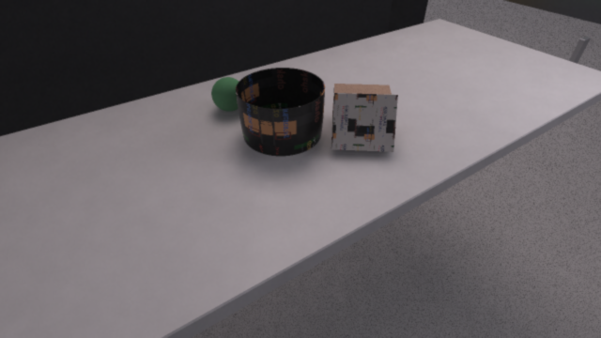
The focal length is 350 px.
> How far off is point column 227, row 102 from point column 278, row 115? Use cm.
about 17.3 centimetres
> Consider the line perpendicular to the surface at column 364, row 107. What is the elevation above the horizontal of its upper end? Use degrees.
about 31 deg
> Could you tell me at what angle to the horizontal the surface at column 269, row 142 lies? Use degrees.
about 87 deg
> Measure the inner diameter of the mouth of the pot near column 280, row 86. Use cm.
about 14.8 centimetres
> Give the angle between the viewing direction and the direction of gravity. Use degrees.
about 50 deg
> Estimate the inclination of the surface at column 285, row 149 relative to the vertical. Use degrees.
about 4 deg
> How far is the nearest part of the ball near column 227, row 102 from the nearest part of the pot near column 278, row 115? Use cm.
about 3.0 centimetres
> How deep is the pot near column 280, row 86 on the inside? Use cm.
about 9.0 centimetres
